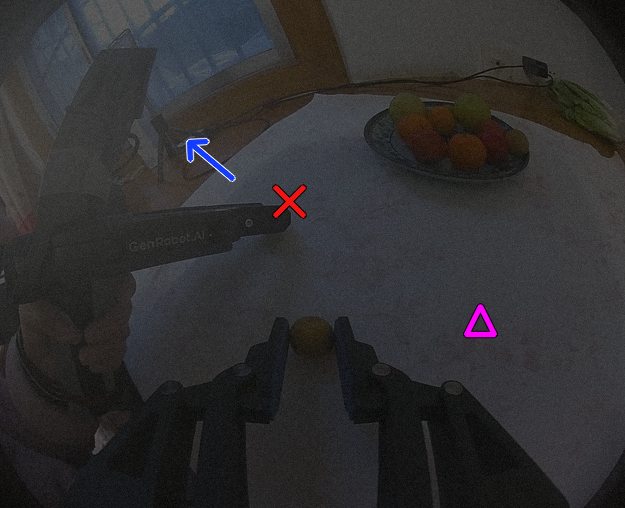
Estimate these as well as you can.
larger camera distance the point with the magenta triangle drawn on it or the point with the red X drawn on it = The point with the red X drawn on it.
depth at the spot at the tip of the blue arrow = 50cm.
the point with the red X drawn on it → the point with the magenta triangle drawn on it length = 18cm.
